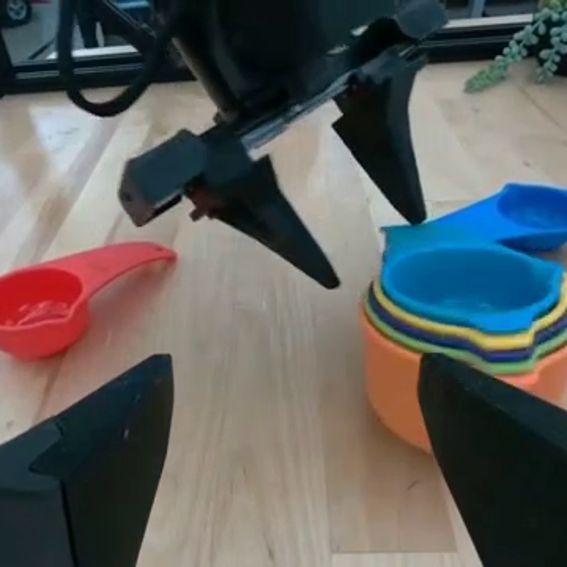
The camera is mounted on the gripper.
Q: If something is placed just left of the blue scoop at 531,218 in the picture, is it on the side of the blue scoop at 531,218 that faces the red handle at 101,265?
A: yes
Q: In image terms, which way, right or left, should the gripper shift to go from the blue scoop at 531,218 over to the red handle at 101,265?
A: left
